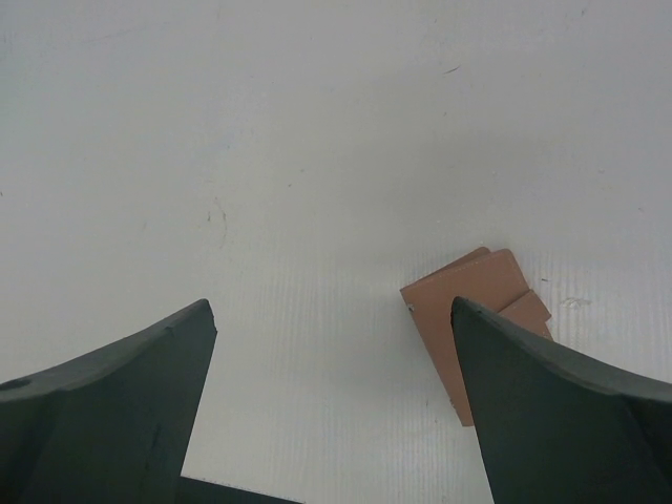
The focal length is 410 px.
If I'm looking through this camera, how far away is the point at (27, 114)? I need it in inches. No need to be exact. Approximately 20in
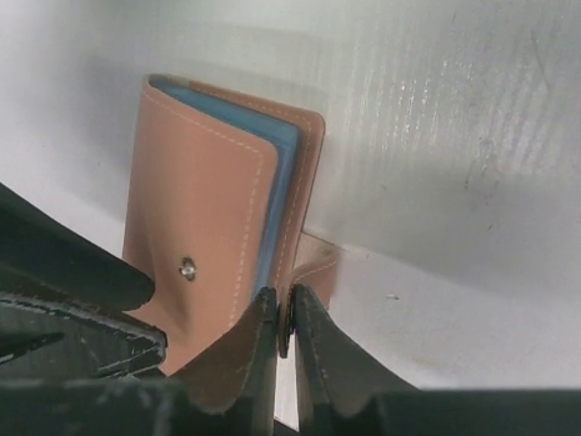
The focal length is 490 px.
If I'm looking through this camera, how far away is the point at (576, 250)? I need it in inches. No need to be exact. Approximately 5in
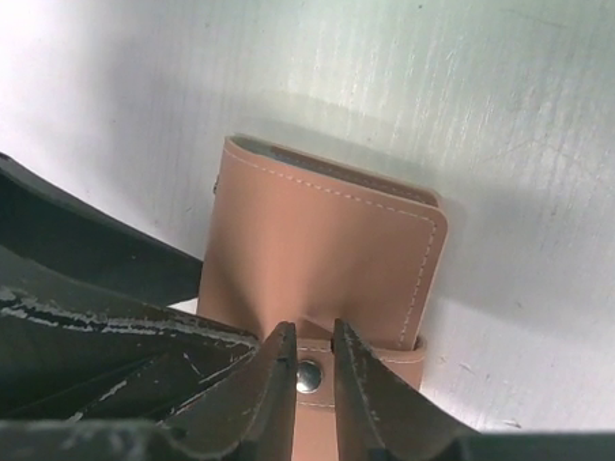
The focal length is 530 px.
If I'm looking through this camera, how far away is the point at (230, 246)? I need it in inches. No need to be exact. Approximately 6in
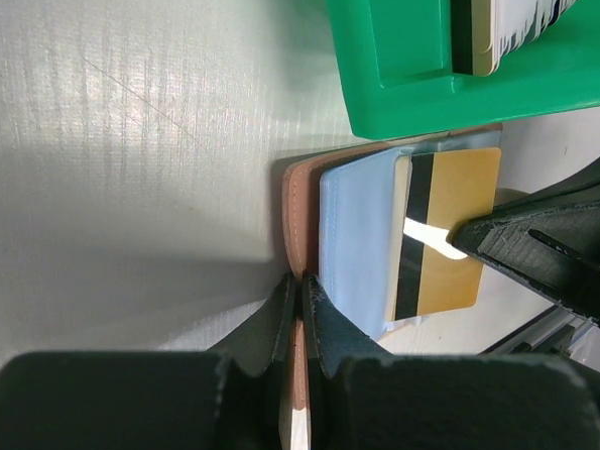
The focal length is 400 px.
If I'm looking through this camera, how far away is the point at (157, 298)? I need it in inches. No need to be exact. Approximately 5in
